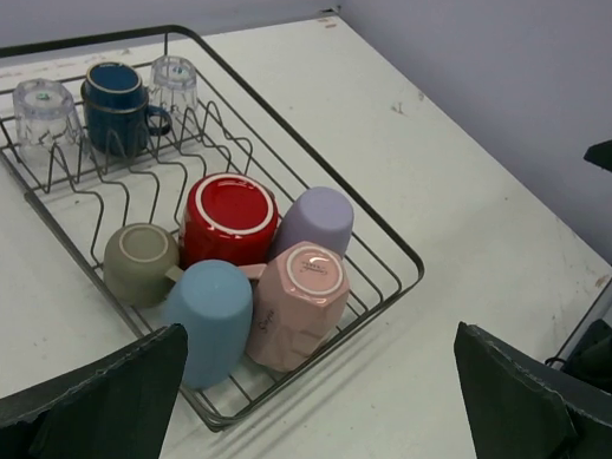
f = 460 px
If a flashlight at the lavender tumbler were aimed straight at the red mug near <229, 223>, which way across the photo would its beam point, left or right?
A. left
B. right
A
Could a small leftward step, from the camera's view, help line the gripper up with the light blue cup?
A. yes
B. no
A
If the lavender tumbler were spun around to face directly toward the red mug near <229, 223>, which side of the picture would it be facing, right or left?
A. left
B. right
A
Cutting a strip off one side of this photo to lose the pink mug near <303, 287> but keep the light blue cup, which side should I cut, left or right?
A. right
B. left
A
In OpenGL-style texture coordinates with v = 0 at the bottom of the image, which has the greater v, the red mug near <229, 223> or the light blue cup?
A. the light blue cup
B. the red mug
B
If this picture were rotated 90 degrees clockwise, which of the light blue cup or the red mug near <229, 223> would be further left?
A. the light blue cup
B. the red mug
A
